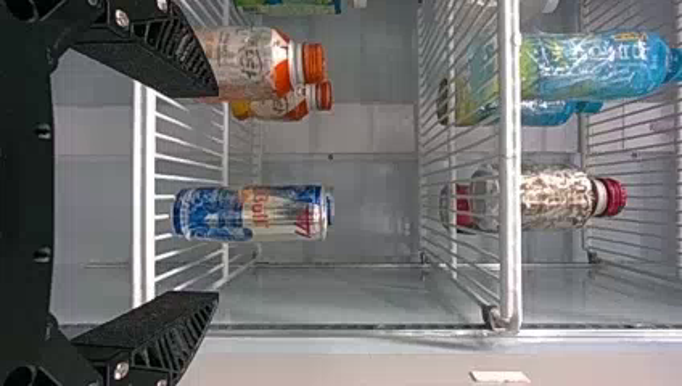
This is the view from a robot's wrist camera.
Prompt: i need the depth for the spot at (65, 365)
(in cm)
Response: 8.2 cm

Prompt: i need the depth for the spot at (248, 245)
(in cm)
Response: 59.9 cm

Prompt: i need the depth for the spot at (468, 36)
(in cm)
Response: 39.9 cm

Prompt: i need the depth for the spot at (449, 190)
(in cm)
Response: 43.2 cm

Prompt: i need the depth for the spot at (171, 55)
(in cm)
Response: 14.8 cm

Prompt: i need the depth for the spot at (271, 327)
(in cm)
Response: 31.1 cm

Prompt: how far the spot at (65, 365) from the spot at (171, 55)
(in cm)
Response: 12.0 cm

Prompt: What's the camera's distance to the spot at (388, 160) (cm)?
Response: 60.0 cm

